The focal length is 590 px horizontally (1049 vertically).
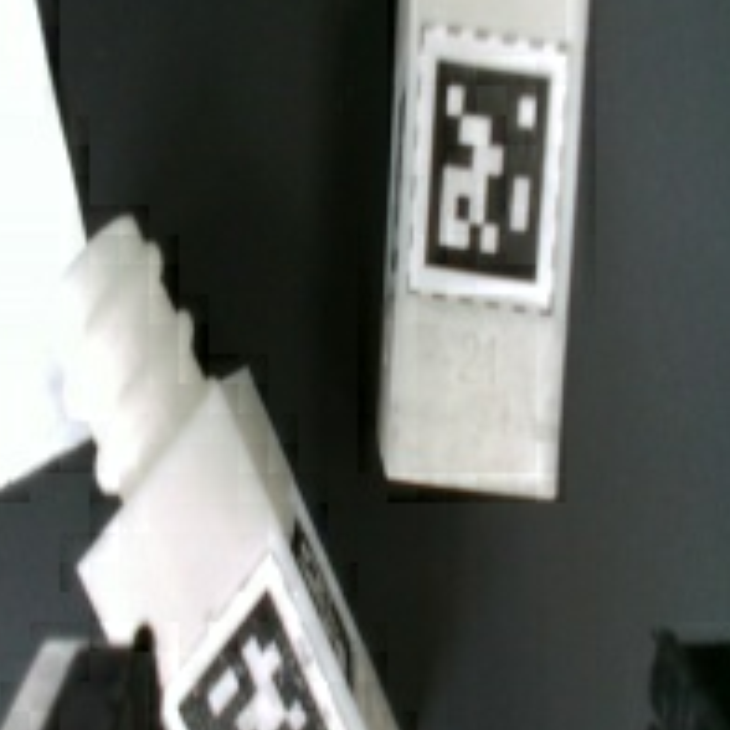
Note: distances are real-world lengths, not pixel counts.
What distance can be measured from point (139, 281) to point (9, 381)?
0.04 meters

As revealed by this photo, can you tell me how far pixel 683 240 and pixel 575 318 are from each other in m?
0.03

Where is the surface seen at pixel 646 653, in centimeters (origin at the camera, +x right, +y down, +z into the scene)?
(6.5, 3.8, 13.7)

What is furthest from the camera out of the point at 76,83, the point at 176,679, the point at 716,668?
the point at 76,83

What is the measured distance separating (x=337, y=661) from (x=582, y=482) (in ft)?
0.21

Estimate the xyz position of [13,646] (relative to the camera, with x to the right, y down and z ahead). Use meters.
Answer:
(-0.078, 0.035, 0.129)

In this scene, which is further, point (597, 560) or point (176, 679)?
point (597, 560)

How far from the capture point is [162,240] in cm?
12.8

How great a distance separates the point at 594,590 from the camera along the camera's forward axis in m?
0.14

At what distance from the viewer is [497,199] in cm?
10.1

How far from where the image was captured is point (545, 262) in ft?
0.34

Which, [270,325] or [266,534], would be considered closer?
[266,534]

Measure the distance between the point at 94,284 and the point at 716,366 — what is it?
0.432ft

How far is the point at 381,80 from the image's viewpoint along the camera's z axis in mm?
129

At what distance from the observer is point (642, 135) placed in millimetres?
132

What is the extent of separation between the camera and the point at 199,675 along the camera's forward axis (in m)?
0.10

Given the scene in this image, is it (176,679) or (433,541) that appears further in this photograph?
(433,541)

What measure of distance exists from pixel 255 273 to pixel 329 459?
1.12 inches

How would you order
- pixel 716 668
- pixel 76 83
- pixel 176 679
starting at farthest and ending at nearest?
pixel 76 83 > pixel 176 679 > pixel 716 668

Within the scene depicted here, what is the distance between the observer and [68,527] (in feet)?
0.42

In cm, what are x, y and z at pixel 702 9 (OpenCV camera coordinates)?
(7.5, -4.4, 13.1)

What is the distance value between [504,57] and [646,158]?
0.164ft

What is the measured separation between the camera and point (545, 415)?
10.3 centimetres
